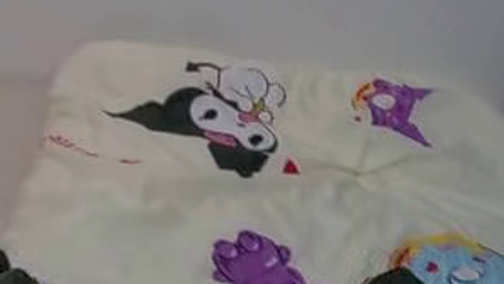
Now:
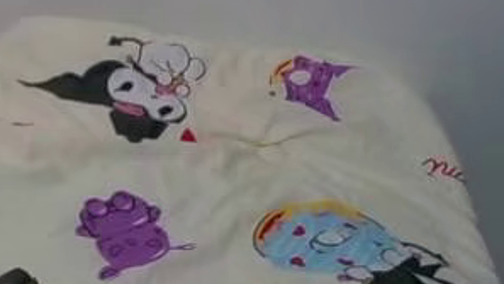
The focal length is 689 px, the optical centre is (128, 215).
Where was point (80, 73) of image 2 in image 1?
[162, 102]
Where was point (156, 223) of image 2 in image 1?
[289, 264]
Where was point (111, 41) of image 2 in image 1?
[188, 67]
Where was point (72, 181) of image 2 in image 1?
[193, 221]
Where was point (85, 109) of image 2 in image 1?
[180, 141]
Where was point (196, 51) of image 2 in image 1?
[273, 76]
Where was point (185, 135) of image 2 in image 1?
[288, 166]
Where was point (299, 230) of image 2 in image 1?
[432, 266]
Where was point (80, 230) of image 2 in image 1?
[217, 275]
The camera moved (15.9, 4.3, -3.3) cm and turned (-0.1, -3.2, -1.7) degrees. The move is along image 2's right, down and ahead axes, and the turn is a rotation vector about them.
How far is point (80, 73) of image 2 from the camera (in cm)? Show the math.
Same point in image 1: (162, 102)
Lens distortion: small
Without the rotation = (162, 102) rotated by (0.1, 3.2, 1.7) degrees = (204, 102)
Parallax in x = 204 − 80 = 124 px
Pixels from centre = 204 − 128 = 76 px
Depth = (focal length × move right − pixels from centre × move ahead) ÷ parallax = (689 × 15.9 − 76 × (-3.3)) ÷ 124 = (10955.1 − (-250.8)) ÷ 124 = 11205.9 ÷ 124 = 90.4 cm
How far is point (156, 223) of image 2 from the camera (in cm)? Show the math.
Same point in image 1: (289, 264)
Lens distortion: small
Without the rotation = (289, 264) rotated by (0.1, 3.2, 1.7) degrees = (329, 269)
Parallax in x = 329 − 156 = 173 px
Pixels from centre = 329 − 128 = 201 px
Depth = (focal length × move right − pixels from centre × move ahead) ÷ parallax = (689 × 15.9 − 201 × (-3.3)) ÷ 173 = (10955.1 − (-663.3)) ÷ 173 = 11618.4 ÷ 173 = 67.2 cm
